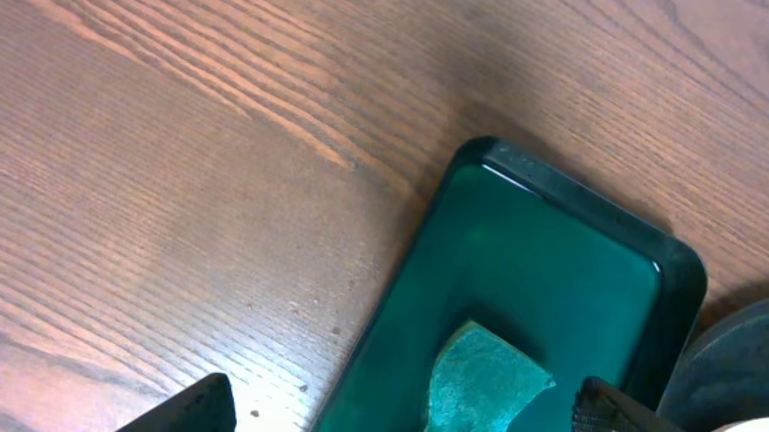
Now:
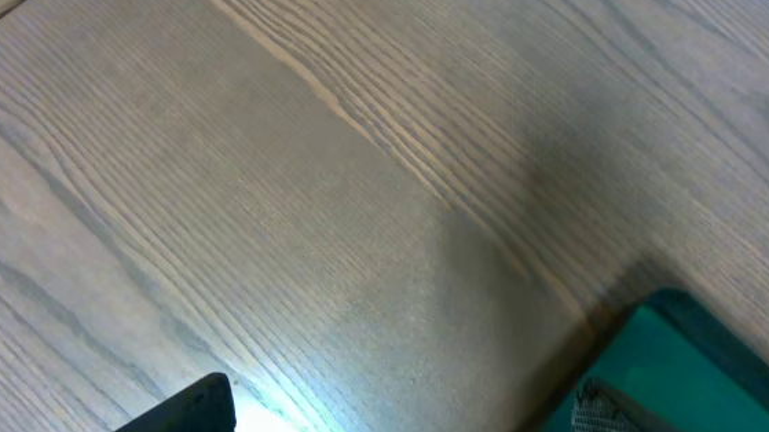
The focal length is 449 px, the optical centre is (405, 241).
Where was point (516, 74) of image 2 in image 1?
out of view
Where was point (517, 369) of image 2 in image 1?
[357, 262]
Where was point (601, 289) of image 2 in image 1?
[426, 159]
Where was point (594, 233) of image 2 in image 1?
[407, 103]
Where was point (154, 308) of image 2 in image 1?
out of view
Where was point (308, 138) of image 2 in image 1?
[55, 72]
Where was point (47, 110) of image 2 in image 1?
out of view
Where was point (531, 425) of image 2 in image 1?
[383, 314]
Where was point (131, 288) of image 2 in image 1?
out of view
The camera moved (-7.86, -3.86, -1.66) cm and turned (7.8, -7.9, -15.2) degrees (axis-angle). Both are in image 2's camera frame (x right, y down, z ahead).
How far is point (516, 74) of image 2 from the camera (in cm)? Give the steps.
In image 1: out of view, so can't triangulate
Depth ≈ 36.6 cm
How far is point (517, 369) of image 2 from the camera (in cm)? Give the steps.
In image 1: (357, 262)
Lens distortion: small
With the camera's turn undone = (357, 262) rotated by (-7.8, 7.9, 15.2) degrees = (406, 318)
Disparity in x = 406 − 517 = -111 px
Pixels from centre = 406 − 405 = 1 px
Depth = (focal length × move right − pixels from centre × move ahead) / disparity = (449 × (-7.86) − 1 × (-1.66)) / (-111) = (-3529.14 − (-1.66)) / (-111) = -3527.48 / (-111) = 31.8 cm
